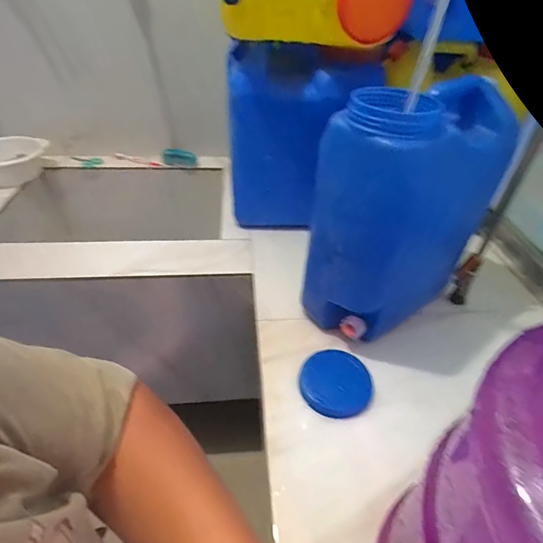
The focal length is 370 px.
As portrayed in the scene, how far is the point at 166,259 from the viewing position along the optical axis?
86.3 cm

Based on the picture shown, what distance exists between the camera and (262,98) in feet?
2.637

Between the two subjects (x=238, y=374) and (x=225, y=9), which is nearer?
(x=225, y=9)

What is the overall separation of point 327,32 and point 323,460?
0.761 m

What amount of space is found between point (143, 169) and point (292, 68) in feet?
2.166

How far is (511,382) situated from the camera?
0.229 m

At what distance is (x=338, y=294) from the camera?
0.627m

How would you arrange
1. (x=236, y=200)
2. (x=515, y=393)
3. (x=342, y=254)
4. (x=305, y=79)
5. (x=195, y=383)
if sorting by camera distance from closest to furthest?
(x=515, y=393) < (x=342, y=254) < (x=305, y=79) < (x=236, y=200) < (x=195, y=383)

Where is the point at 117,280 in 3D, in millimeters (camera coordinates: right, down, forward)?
(-341, 20, 822)

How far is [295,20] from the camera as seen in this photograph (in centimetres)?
69.4

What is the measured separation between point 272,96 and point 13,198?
2.599 feet

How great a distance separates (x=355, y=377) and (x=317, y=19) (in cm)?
65.3

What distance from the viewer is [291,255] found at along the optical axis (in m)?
0.901

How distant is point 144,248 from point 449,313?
2.254ft

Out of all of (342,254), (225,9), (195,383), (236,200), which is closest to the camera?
(342,254)

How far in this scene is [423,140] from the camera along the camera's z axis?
0.509 meters

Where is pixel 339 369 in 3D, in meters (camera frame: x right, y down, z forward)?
(0.115, 0.168, 0.635)

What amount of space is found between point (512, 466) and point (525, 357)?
0.251 feet

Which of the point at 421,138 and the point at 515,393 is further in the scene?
the point at 421,138

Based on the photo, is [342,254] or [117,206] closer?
[342,254]

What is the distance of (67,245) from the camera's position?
903 millimetres

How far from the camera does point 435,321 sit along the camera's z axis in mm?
769

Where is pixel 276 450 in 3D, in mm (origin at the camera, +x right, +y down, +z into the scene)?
(7, 262, 545)
